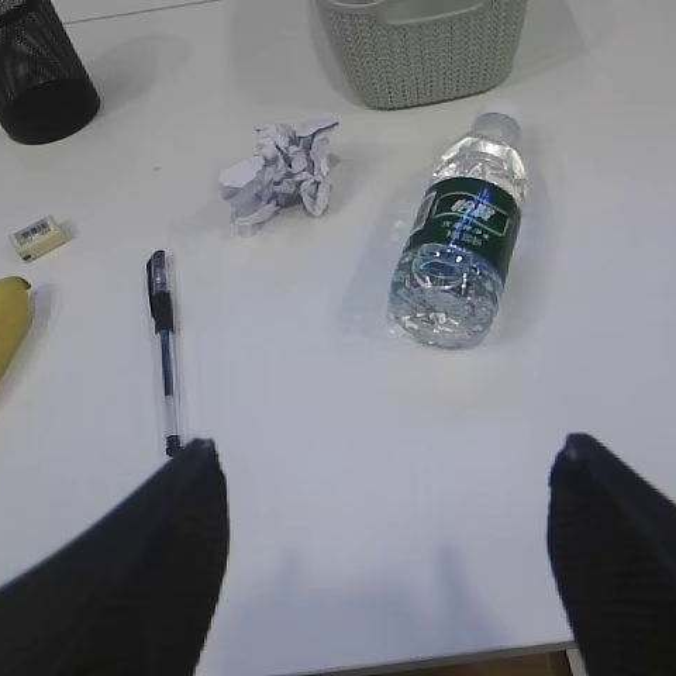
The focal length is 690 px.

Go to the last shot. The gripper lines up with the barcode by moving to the left.
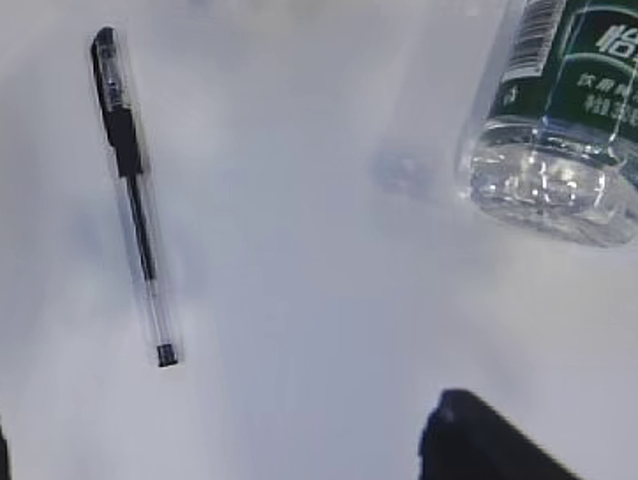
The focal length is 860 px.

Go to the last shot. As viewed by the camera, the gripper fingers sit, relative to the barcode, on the left.
